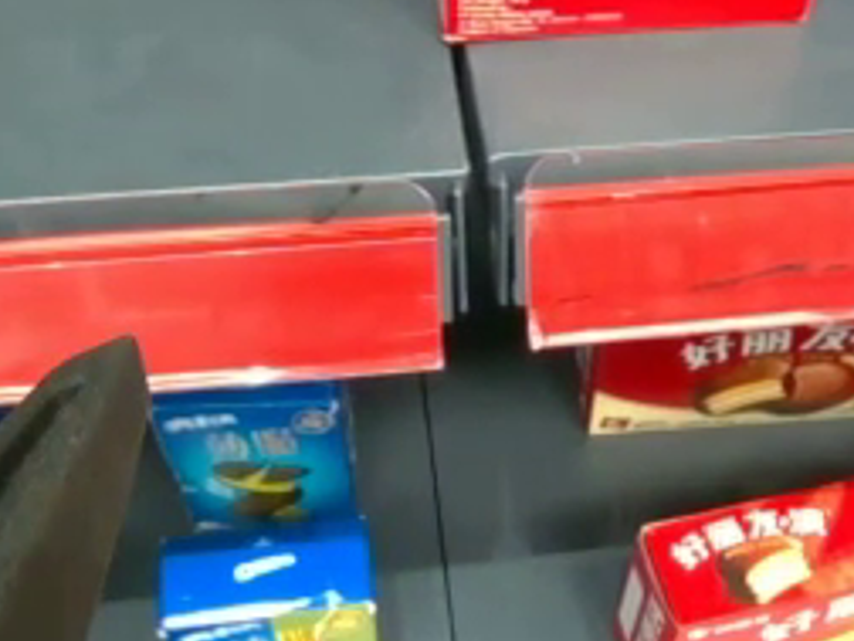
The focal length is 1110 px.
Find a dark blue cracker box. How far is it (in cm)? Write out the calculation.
Pixel: (269, 595)
Edges: (160, 631), (373, 610)
Apparent span = √((373 − 160)² + (631 − 610)²) = 214 px
Physical span ≈ 10.1 cm
Depth = focal length × physical span / apparent span = 1110 × 10.1 / 214 = 52.4 cm
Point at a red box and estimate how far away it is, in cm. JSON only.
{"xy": [801, 581], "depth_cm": 57.1}
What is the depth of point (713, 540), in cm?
58.0
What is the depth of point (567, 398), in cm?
76.1
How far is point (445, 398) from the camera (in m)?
0.758
